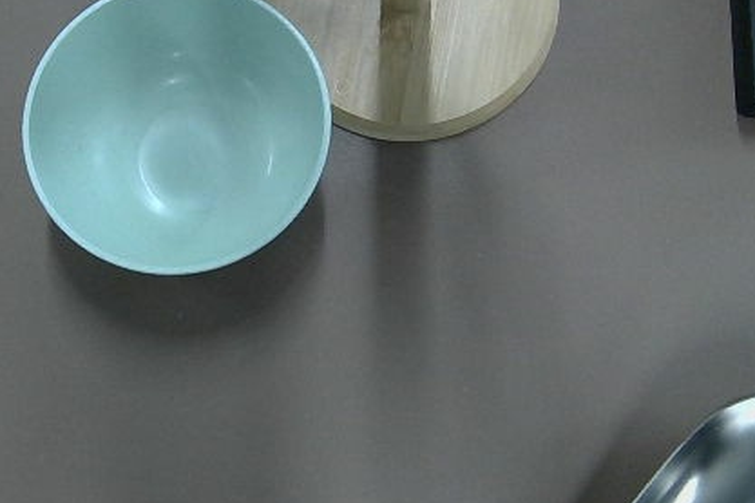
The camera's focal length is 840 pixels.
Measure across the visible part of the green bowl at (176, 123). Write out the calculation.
Actual size ~ 13.3 cm
Opposite edges: (38, 195), (313, 58)
Apparent size = sqrt((313 - 38)**2 + (195 - 58)**2) = 307 px
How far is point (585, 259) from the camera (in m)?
0.40
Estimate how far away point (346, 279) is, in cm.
40.3
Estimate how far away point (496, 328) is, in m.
0.40
